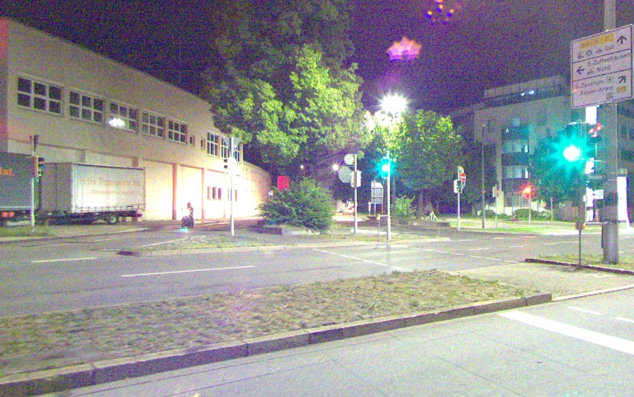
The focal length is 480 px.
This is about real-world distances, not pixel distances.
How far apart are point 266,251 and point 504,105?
64.8m

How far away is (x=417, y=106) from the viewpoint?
1582 inches

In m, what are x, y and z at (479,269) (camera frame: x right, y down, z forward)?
(3.60, 1.51, 10.56)

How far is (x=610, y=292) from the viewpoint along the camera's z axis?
8.22 metres

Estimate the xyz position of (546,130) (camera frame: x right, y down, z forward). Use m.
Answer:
(30.22, -8.58, 62.97)

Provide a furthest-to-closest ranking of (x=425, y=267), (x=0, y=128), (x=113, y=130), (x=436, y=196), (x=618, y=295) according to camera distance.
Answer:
1. (x=436, y=196)
2. (x=113, y=130)
3. (x=0, y=128)
4. (x=425, y=267)
5. (x=618, y=295)

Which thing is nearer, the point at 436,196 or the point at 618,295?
the point at 618,295

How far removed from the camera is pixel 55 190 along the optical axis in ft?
92.9

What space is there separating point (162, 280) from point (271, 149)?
14.3m

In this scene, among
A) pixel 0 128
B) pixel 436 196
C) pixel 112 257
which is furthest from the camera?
pixel 436 196

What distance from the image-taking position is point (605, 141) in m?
74.5

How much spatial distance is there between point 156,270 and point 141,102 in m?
32.3

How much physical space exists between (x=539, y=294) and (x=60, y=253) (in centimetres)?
1124

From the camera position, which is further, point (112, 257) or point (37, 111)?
point (37, 111)

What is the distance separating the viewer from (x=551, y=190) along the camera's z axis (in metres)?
61.2

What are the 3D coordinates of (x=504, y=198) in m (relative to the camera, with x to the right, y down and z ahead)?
(29.79, -0.02, 75.78)

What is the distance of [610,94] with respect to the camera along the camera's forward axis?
1205 cm

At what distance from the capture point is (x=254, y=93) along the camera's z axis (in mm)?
23058

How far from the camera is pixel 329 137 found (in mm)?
24619

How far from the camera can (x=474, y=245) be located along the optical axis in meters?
17.3

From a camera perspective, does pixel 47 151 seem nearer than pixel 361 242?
No

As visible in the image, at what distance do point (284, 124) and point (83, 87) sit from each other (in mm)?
17732

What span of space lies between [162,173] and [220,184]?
40.8 ft
